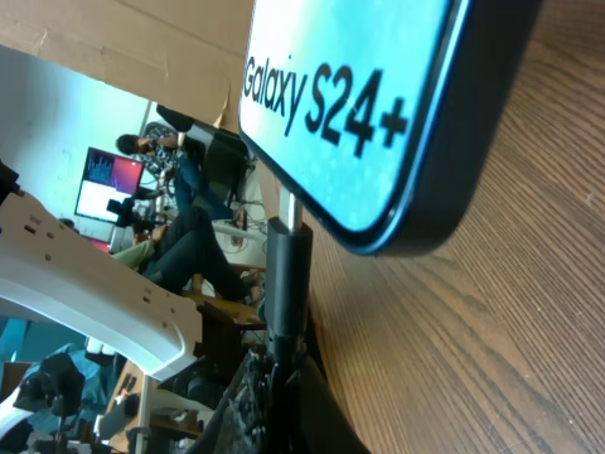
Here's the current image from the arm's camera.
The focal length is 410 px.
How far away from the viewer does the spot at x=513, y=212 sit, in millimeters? About 295 mm.
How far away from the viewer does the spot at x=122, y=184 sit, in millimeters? About 2696 mm.
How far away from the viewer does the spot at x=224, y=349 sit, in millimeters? About 388 mm.
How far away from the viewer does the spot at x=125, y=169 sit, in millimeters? About 2738 mm.
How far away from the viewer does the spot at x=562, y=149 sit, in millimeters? About 275 mm.
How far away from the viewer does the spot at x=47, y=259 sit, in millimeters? About 284 mm.
